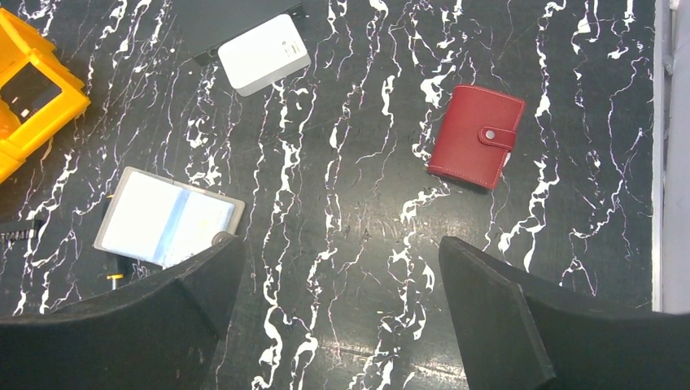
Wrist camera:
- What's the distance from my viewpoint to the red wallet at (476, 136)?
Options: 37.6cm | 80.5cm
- 37.6cm
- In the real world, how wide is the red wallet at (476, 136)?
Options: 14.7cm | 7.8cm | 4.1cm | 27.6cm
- 7.8cm
